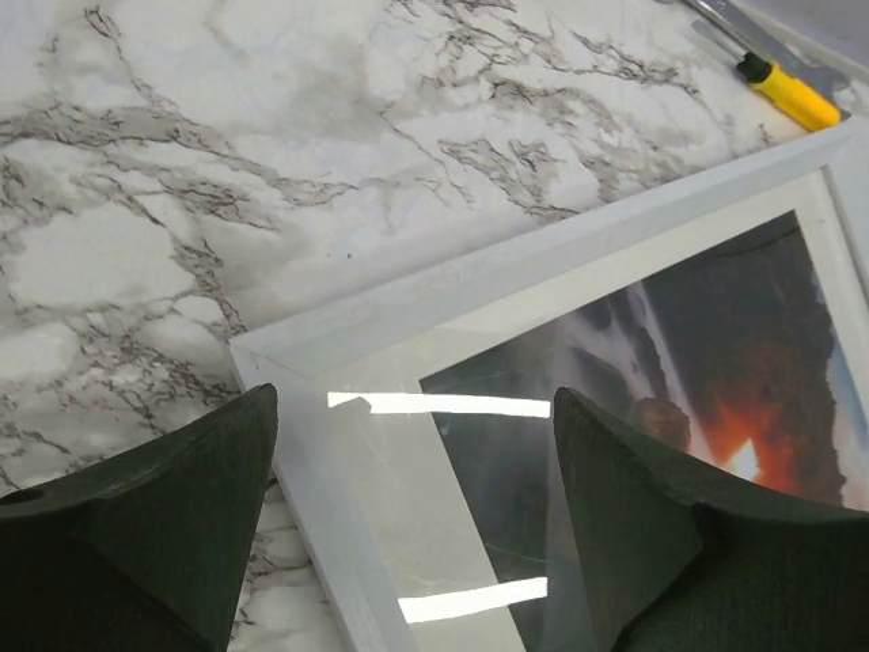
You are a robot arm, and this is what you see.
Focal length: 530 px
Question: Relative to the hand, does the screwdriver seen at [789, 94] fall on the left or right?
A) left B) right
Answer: B)

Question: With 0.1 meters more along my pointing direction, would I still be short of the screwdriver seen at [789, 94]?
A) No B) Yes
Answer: B)

